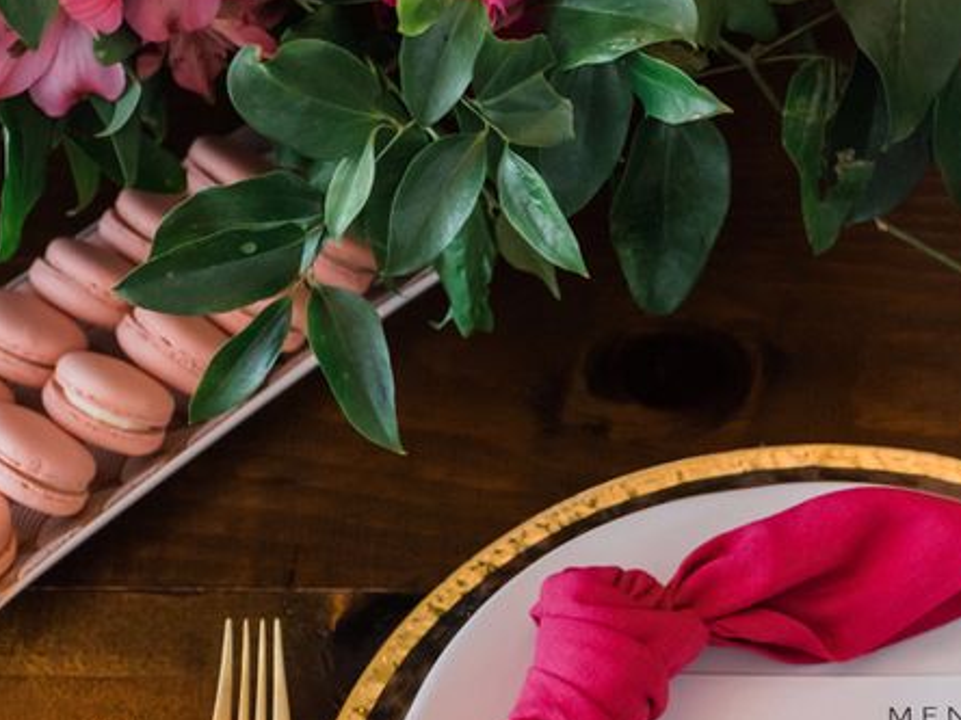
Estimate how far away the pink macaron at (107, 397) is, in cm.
75.3
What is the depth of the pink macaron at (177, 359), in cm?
76.4
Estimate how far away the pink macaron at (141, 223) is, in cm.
79.5
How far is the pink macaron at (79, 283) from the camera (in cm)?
78.1
